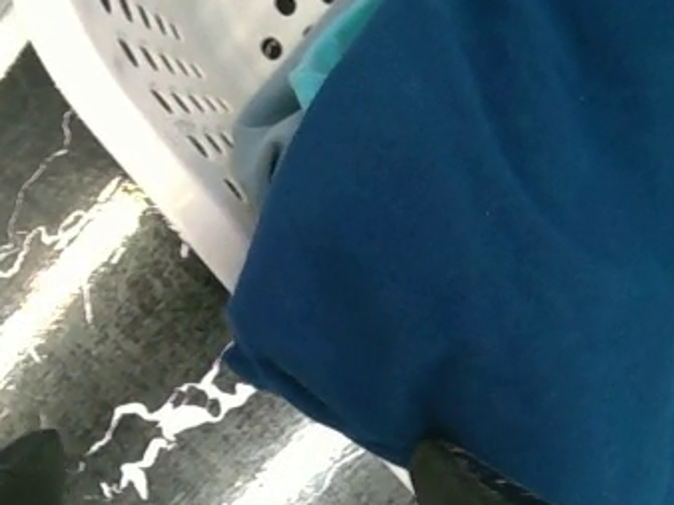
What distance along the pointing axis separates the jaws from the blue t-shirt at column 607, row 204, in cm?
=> 3.9 cm
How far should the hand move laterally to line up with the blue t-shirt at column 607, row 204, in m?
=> right: 0.072 m
